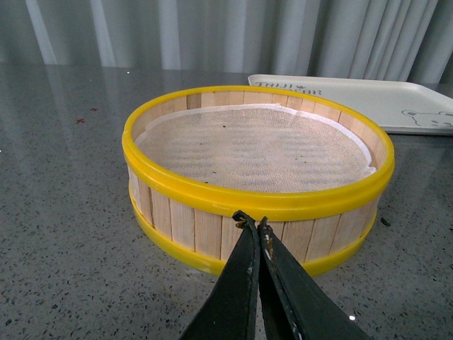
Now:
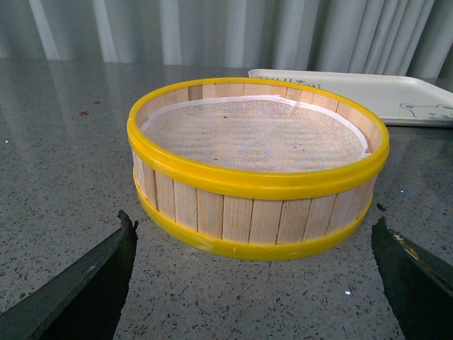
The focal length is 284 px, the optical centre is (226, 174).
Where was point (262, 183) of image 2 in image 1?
[263, 203]
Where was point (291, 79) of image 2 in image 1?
[291, 85]
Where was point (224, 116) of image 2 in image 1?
[223, 125]
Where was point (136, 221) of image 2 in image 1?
[132, 238]
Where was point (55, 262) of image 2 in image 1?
[45, 284]
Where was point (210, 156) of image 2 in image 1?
[209, 169]
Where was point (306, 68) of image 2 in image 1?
[307, 72]
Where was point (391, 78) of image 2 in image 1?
[392, 84]
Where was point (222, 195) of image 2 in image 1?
[220, 216]
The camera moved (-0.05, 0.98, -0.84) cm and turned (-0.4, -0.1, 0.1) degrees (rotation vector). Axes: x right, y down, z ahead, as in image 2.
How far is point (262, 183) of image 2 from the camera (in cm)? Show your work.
Same point in image 1: (263, 203)
Lens distortion: small
Without the rotation = (263, 203) rotated by (0.4, 0.1, -0.1) degrees = (264, 201)
Shift in y = 201 - 183 = 18 px
Pixels from centre = 201 - 174 = 27 px
Depth = (focal length × move down - pixels from centre × move ahead) / shift = (284 × 0.98 - 27 × (-0.84)) / 18 = (278.32 - (-22.68)) / 18 = 301 / 18 = 16.7 cm
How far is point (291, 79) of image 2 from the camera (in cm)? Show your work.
Same point in image 1: (291, 85)
Lens distortion: small
Without the rotation = (291, 85) rotated by (0.4, 0.1, -0.1) degrees = (292, 83)
Shift in y = 83 - 79 = 4 px, too small to triangulate
Depth ≈ 63.9 cm
